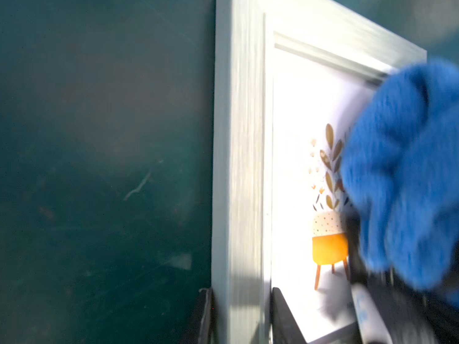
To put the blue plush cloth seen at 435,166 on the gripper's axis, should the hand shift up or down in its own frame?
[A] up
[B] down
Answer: [A]
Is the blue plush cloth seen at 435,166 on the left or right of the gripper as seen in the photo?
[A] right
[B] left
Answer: [A]
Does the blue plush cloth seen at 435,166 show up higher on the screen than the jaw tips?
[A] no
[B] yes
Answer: [B]
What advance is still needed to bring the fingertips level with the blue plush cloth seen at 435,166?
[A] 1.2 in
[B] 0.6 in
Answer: [B]
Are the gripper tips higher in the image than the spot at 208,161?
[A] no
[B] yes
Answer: [A]
